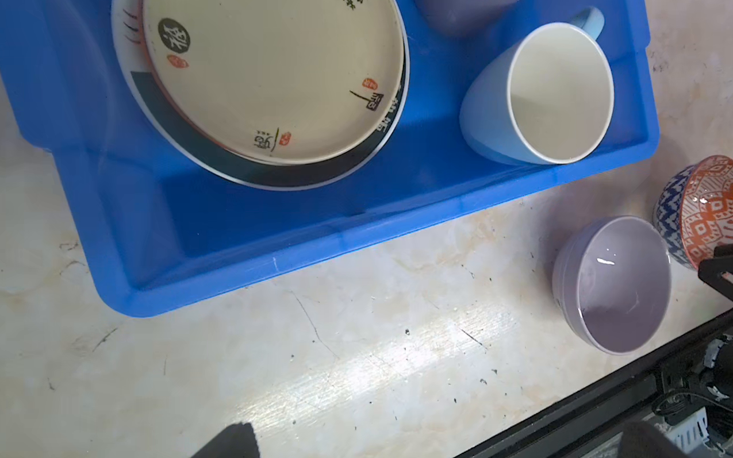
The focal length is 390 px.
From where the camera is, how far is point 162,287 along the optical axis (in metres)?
0.199

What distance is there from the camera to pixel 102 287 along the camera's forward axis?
0.194m

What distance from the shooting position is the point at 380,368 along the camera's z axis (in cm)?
32.3

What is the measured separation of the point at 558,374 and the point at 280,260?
1.015 ft

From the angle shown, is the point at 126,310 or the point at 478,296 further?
the point at 478,296

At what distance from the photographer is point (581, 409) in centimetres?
36.9

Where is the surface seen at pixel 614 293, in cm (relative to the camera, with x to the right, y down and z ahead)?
(25.1, 6.2, 35.4)

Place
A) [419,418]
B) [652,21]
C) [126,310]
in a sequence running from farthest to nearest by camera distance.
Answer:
1. [652,21]
2. [419,418]
3. [126,310]

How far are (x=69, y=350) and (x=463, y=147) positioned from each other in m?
0.308

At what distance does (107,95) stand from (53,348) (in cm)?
15.3

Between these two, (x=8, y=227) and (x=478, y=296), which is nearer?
(x=8, y=227)

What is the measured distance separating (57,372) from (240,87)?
7.97 inches

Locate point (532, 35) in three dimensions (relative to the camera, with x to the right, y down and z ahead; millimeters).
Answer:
(102, -111, 223)

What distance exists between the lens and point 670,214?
34.0 cm

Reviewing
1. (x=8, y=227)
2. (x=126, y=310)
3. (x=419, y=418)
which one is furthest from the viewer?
(x=419, y=418)

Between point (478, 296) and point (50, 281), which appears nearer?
point (50, 281)

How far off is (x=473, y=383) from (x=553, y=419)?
4.01 inches

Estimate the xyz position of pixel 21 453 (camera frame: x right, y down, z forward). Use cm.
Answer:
(-20.5, 12.9, 27.6)

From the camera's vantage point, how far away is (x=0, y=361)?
0.273 m

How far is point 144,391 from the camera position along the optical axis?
0.947 ft

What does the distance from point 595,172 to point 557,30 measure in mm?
93

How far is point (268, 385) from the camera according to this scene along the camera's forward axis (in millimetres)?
305

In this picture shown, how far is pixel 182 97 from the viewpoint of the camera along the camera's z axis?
250mm
